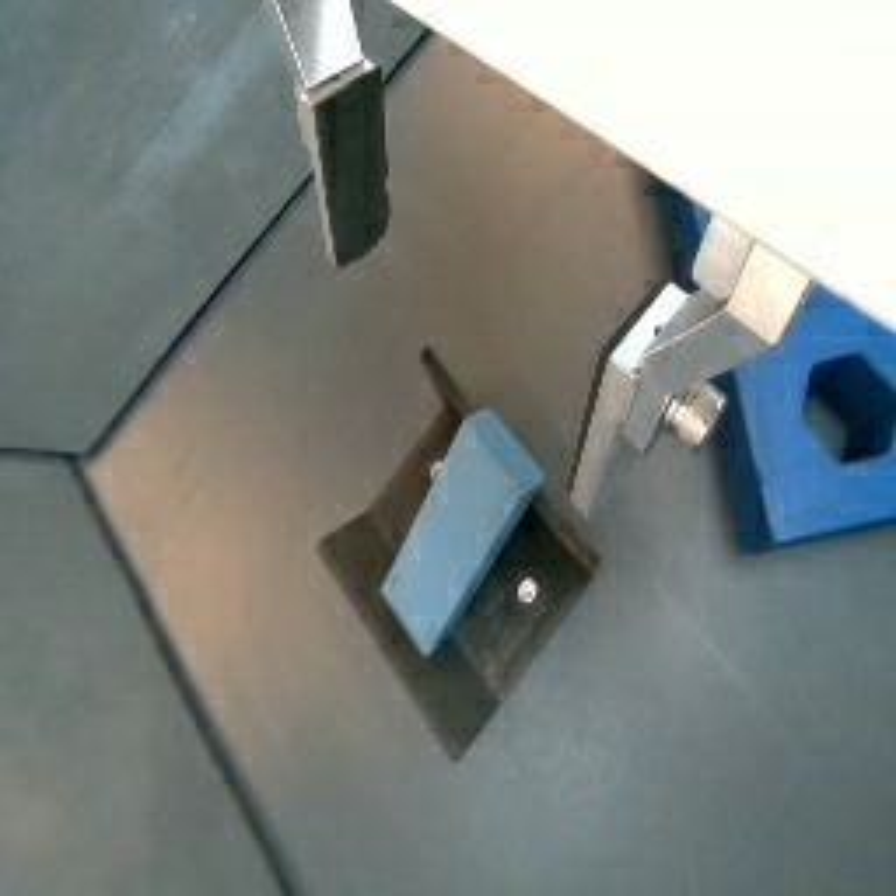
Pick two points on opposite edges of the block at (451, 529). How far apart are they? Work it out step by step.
Physical span: about 4.3 cm
Edge pixels: (421, 511), (496, 556)
Span in the image = sqrt((496 - 421)^2 + (556 - 511)^2) = 87 px
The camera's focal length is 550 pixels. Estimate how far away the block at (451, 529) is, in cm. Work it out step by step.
Distance from the camera = focal length * physical span / span in the image = 550 * 4.3 / 87 = 27.2 cm
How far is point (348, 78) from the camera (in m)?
0.133
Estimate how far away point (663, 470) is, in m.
0.323
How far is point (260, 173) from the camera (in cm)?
39.8
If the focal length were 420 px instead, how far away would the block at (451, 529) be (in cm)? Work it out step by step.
Distance from the camera = focal length * physical span / span in the image = 420 * 4.3 / 87 = 20.8 cm
